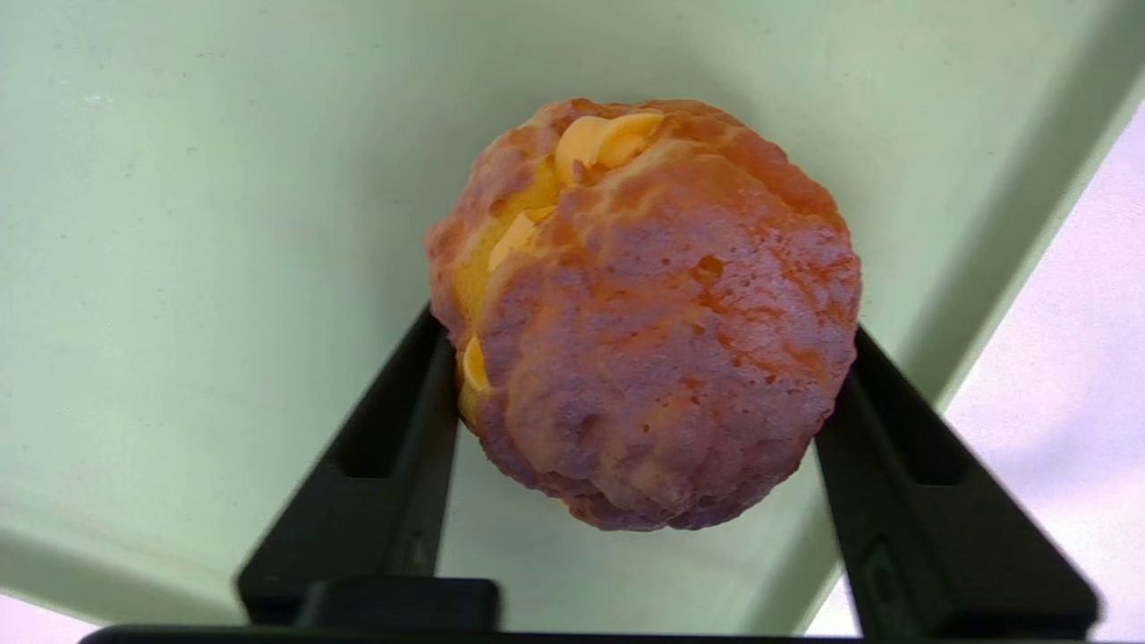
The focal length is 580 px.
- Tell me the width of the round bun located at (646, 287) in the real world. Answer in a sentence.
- The estimated width of the round bun located at (646, 287) is 2.5 in.
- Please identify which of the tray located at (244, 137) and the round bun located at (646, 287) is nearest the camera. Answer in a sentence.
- Between the tray located at (244, 137) and the round bun located at (646, 287), the one closer to the camera is the round bun.
